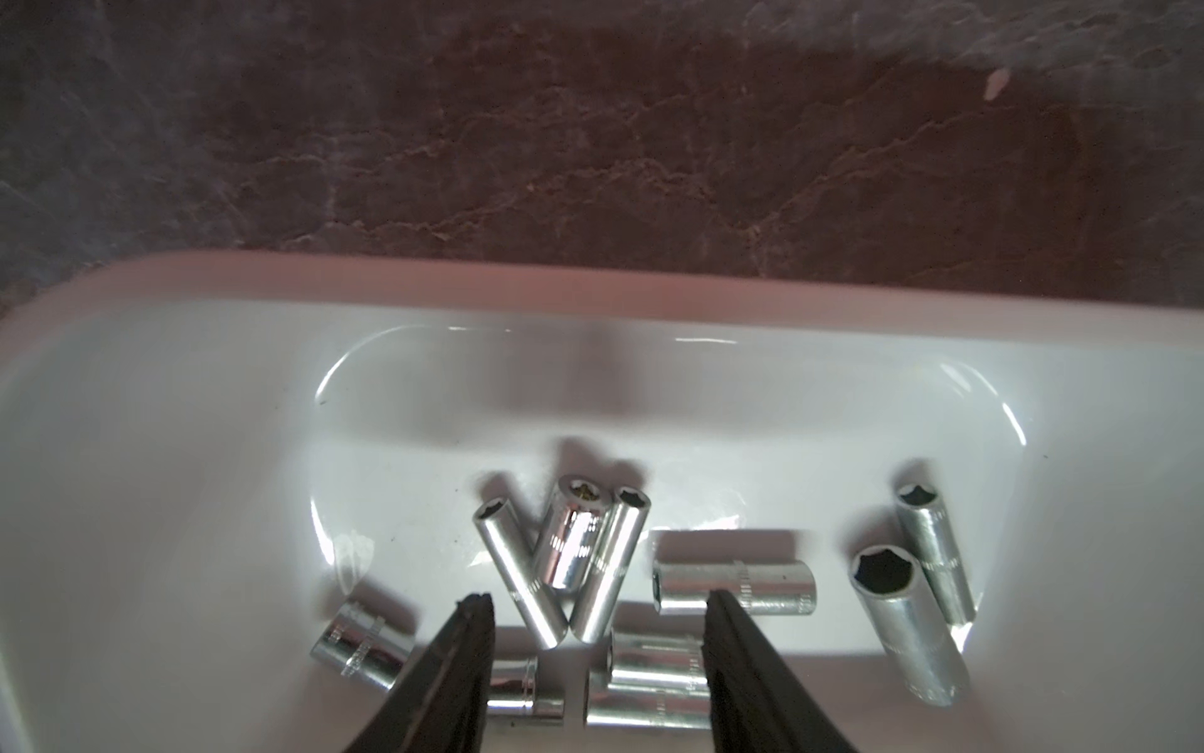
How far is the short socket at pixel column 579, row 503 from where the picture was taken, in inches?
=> Estimated at 4.8 in.
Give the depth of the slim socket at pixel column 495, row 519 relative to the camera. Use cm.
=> Close to 12.5 cm.
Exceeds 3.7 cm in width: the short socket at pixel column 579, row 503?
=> No
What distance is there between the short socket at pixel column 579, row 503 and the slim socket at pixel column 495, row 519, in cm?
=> ~2.6 cm
